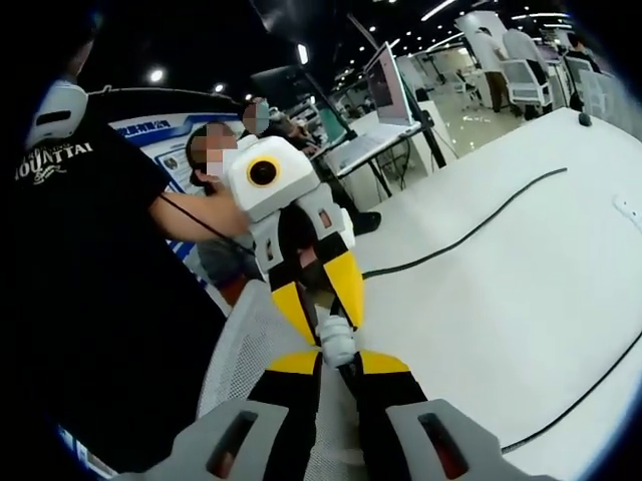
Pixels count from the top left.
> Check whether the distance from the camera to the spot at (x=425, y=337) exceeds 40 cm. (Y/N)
N
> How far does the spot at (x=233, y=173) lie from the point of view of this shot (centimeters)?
15.8 cm
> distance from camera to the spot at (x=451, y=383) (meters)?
0.178 m
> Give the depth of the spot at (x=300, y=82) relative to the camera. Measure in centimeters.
107.3 cm
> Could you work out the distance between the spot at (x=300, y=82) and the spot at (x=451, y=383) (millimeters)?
1571 mm
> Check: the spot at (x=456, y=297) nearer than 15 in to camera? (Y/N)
Y
